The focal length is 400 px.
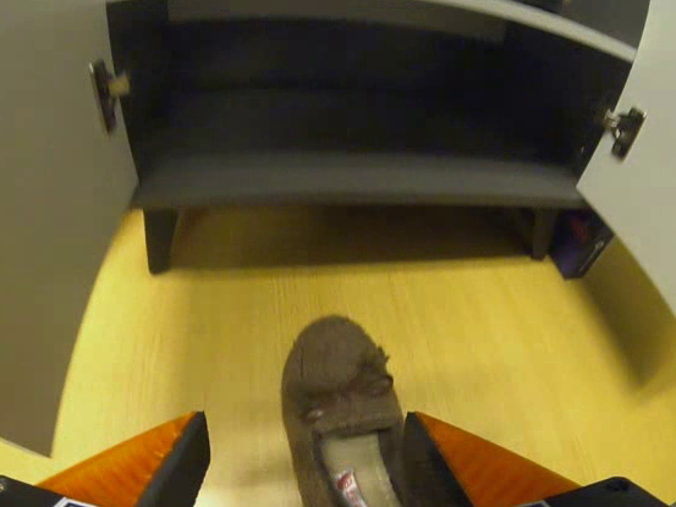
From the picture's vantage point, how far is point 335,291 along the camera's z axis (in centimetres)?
34.3

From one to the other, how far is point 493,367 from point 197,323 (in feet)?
0.838

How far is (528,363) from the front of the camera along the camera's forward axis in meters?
0.313

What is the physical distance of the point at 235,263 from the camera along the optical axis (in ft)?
1.154

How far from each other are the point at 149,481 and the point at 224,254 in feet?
0.963

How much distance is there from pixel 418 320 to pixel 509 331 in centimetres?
9.2

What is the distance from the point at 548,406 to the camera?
0.937 ft

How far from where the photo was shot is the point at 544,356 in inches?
12.68

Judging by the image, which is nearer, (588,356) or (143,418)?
(143,418)

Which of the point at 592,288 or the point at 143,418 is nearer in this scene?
the point at 143,418

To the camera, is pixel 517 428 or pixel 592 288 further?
pixel 592 288

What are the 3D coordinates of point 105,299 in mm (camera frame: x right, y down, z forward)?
(-207, 47, 304)

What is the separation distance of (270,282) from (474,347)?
0.192 metres

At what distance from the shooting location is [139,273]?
0.331 m

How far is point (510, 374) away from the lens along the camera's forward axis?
30.4 cm

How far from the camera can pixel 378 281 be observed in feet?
1.170

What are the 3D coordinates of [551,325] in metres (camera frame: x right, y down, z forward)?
(0.219, 0.081, 0.350)
